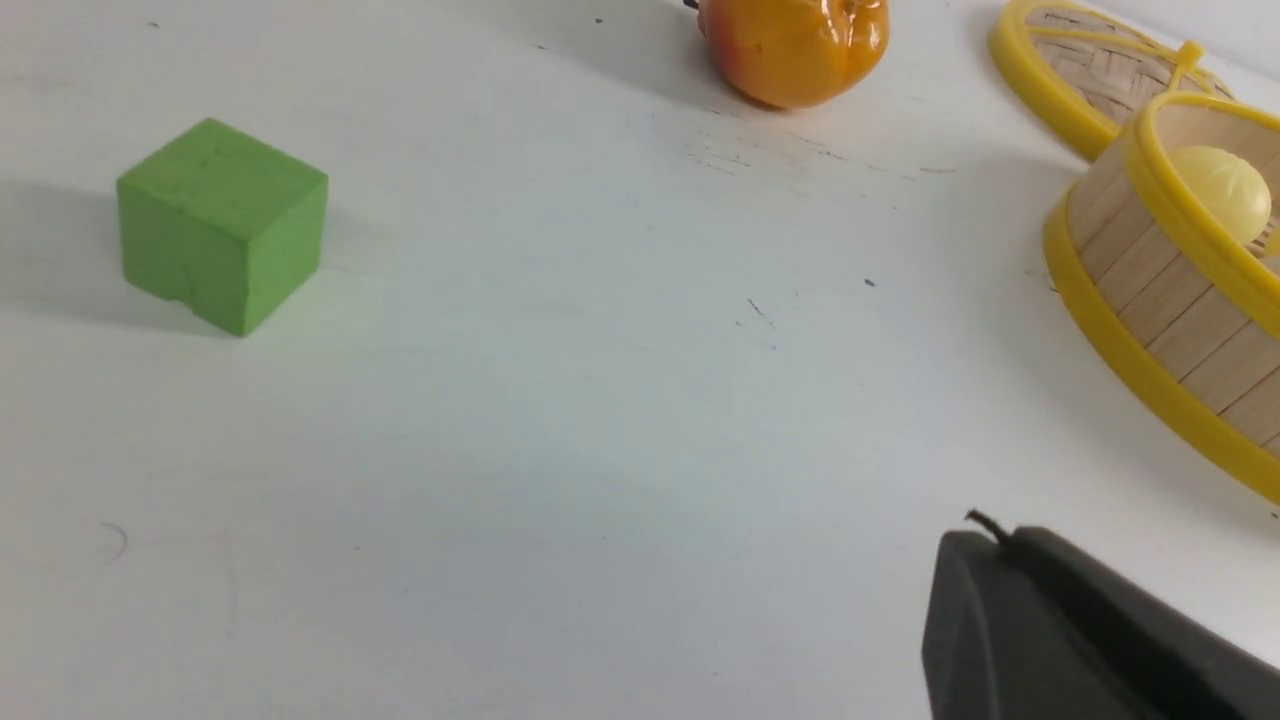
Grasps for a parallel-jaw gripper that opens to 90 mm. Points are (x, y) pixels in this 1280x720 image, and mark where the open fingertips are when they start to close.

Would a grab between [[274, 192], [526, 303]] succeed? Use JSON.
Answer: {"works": false, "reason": "slips"}

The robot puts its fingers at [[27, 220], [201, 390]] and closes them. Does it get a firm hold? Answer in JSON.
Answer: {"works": false, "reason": "slips"}

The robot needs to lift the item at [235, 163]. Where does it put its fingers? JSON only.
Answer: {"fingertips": [[64, 302], [364, 231]]}

